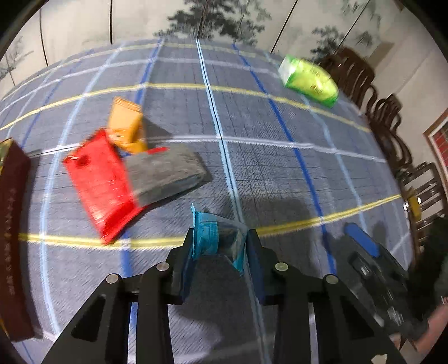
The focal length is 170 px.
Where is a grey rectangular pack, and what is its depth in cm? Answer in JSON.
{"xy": [165, 173], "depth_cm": 12.4}
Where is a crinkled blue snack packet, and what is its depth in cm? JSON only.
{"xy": [209, 238], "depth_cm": 10.7}
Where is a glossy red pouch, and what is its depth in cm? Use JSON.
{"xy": [101, 184], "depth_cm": 12.4}
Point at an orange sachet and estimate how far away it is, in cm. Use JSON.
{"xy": [126, 123], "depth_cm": 12.8}
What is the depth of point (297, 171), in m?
0.202
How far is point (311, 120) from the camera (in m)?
0.268
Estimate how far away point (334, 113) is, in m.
0.323
